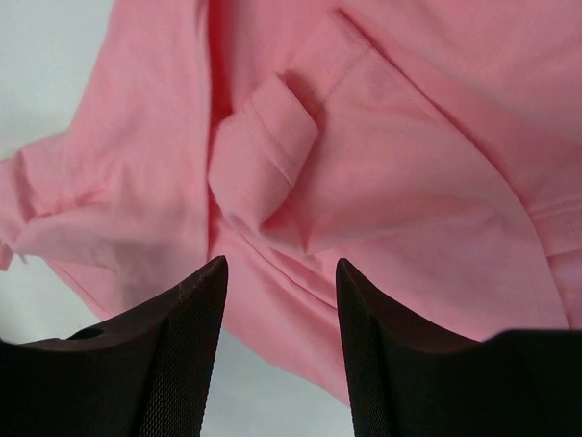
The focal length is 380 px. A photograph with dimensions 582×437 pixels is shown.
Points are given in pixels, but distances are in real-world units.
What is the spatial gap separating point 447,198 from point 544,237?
3.8cm

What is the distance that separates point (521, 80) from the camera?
5.03 inches

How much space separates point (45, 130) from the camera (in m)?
0.300

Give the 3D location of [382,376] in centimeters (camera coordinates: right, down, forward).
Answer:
(1.7, 2.9, 7.0)

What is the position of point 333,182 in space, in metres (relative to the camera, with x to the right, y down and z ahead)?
(0.020, -0.017, 0.182)

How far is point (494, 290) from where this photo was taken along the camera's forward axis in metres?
0.162

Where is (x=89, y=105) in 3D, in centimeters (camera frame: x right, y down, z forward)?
(-13.3, -7.5, 24.9)

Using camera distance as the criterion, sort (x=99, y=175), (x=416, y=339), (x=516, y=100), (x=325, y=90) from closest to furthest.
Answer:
(x=416, y=339) < (x=516, y=100) < (x=325, y=90) < (x=99, y=175)

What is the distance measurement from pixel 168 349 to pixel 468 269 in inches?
5.24

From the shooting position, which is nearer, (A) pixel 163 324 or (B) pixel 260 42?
(A) pixel 163 324

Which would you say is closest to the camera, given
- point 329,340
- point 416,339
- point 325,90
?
point 416,339

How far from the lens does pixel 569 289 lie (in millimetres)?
146

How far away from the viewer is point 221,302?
0.140 m

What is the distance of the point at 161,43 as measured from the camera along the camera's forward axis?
0.664ft

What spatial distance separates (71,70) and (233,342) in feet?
0.722

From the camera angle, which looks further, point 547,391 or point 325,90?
point 325,90

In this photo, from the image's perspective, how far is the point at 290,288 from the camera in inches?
8.78

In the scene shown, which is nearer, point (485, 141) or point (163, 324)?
point (163, 324)

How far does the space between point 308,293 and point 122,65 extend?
6.86 inches

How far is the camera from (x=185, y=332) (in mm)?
95

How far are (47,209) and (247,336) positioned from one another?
209 millimetres

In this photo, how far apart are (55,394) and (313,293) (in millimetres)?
173

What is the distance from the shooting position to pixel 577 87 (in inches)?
4.75
